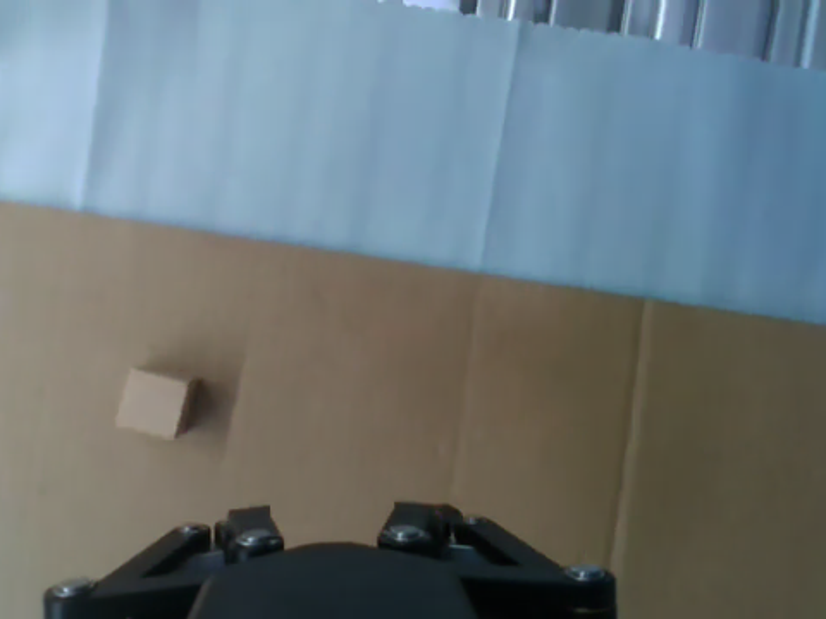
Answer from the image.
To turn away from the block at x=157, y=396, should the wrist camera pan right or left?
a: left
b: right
b: right

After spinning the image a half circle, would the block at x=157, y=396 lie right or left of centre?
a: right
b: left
a: right

